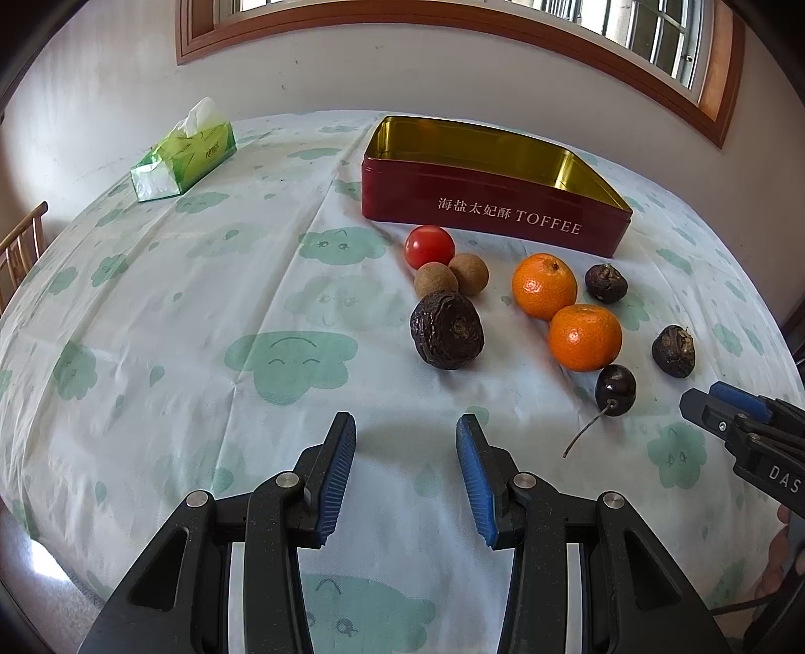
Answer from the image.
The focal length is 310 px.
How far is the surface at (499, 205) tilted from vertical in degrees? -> 1 degree
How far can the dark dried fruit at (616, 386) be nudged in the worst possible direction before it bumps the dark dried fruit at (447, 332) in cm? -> 6.5 cm
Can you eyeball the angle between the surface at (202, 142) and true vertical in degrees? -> 37 degrees
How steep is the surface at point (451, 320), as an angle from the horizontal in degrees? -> 40 degrees
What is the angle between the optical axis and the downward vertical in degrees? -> 39 degrees
